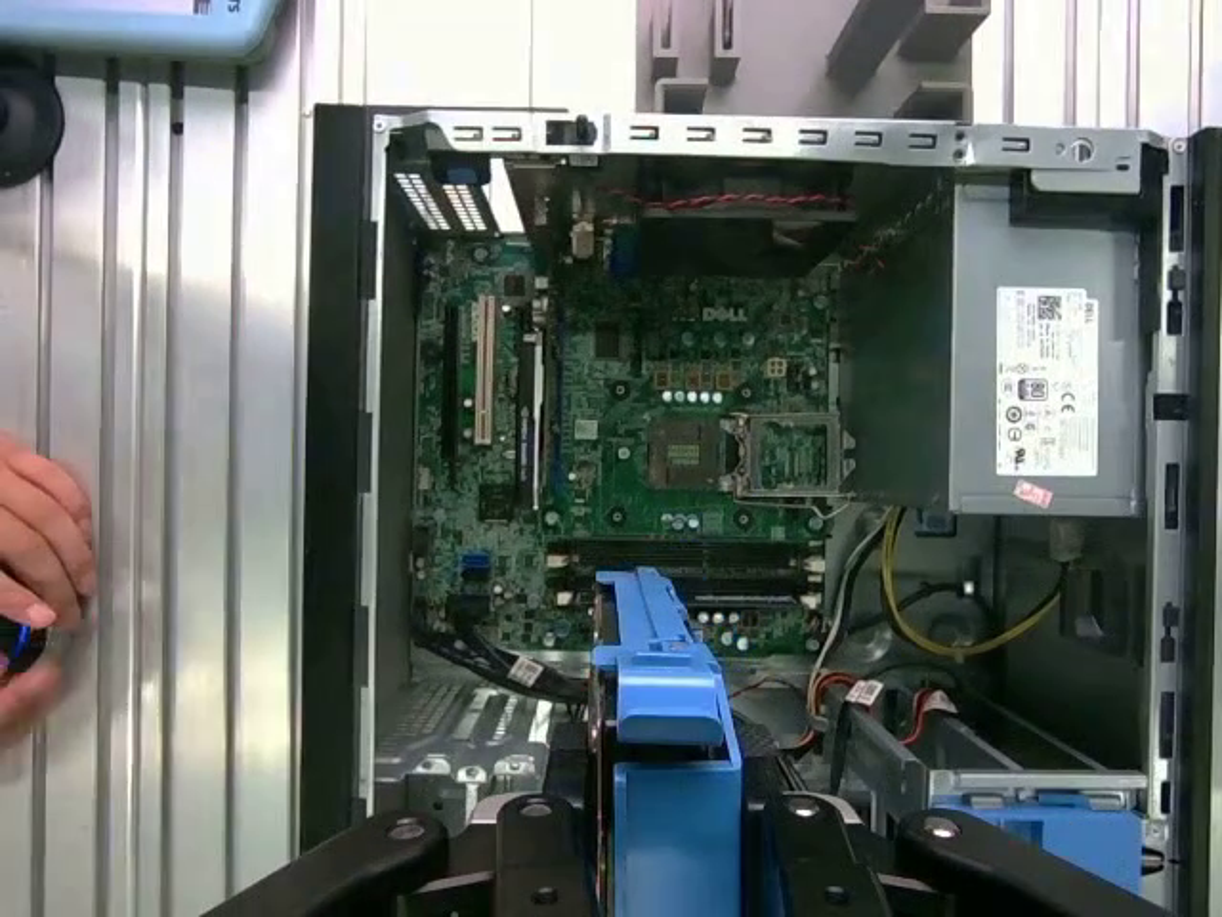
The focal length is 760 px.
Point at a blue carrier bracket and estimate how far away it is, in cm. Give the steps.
Pixel: (676, 835)
Opposite edges: (619, 748), (735, 737)
Apparent size = √((735 - 619)² + (748 - 737)²) = 117 px
Physical size ≈ 2.0 cm
Distance from the camera = focal length × physical size / apparent size = 760 × 2.0 / 117 = 13.0 cm
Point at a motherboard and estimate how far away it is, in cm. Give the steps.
Pixel: (617, 421)
Opposite edges: (419, 441), (841, 455)
Apparent size = √((841 - 419)² + (455 - 441)²) = 422 px
Physical size ≈ 24.4 cm
Distance from the camera = focal length × physical size / apparent size = 760 × 24.4 / 422 = 43.9 cm
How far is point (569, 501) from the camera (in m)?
0.449
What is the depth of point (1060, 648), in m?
0.381
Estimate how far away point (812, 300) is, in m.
0.452
